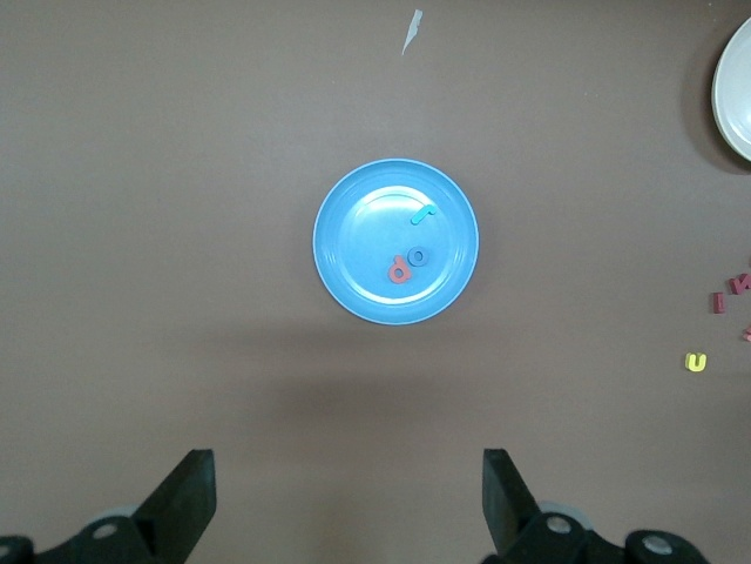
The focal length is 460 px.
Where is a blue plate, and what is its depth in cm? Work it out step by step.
Position in the image: (394, 234)
Edges: (313, 241), (478, 241)
Size in the image = 478 − 313 = 165 px
Real size ≈ 19.6 cm
Distance from the camera = focal length × real size ÷ size in the image = 460 × 19.6 ÷ 165 = 54.6 cm
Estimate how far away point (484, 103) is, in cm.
55.1
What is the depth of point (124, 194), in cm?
54.3
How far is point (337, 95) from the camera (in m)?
0.54
